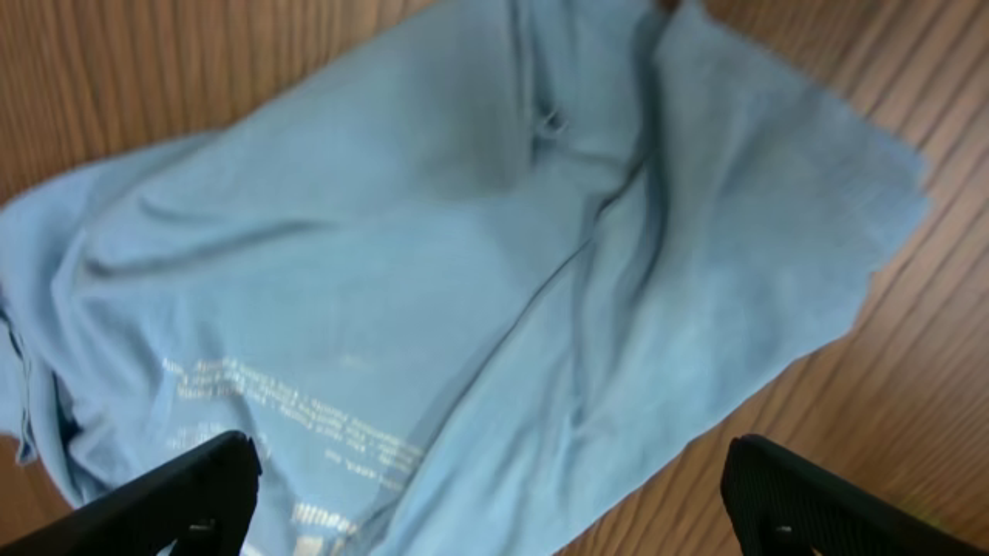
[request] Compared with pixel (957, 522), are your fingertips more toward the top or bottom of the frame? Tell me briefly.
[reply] The fingertips are nearer the top of the frame than pixel (957, 522).
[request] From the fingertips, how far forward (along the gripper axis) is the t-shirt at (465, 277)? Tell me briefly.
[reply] Looks like 13 centimeters.
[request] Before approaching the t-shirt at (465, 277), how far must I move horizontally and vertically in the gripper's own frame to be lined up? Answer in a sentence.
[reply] Move the gripper 1 centimeter to the left and 2 centimeters down.
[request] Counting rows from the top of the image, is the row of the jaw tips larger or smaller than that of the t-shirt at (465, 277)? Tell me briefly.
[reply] The row number is larger for the jaw tips.
